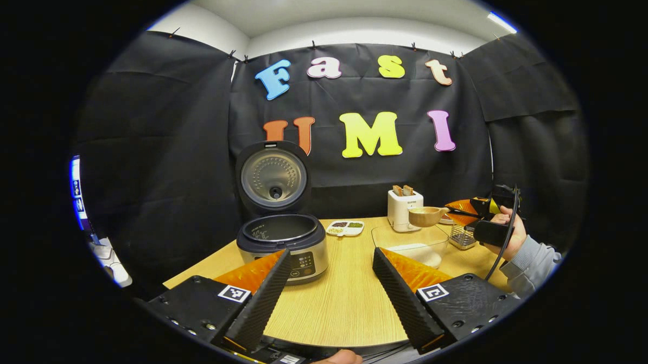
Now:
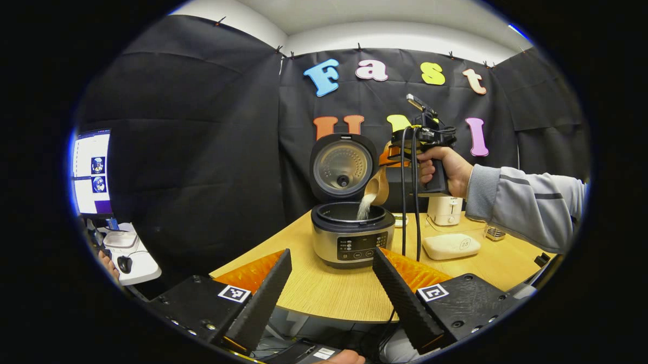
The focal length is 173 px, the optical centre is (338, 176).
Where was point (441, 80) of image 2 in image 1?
[400, 73]
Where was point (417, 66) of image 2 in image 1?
[374, 60]
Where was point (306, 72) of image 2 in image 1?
[258, 76]
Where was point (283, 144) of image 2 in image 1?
[233, 153]
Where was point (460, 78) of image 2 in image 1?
[422, 69]
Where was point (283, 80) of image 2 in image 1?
[235, 85]
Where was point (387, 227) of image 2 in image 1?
[314, 245]
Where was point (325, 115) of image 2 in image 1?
[275, 119]
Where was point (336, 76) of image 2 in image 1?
[287, 77]
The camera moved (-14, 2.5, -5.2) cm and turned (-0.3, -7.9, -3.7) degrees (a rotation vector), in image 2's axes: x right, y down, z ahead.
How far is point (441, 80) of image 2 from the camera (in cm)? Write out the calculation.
Same point in image 1: (400, 73)
Lens distortion: too large to triangulate
Depth by eye ≈ 85.5 cm
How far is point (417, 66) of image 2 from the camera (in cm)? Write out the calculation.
Same point in image 1: (374, 60)
Lens distortion: too large to triangulate
Depth by eye ≈ 87.2 cm
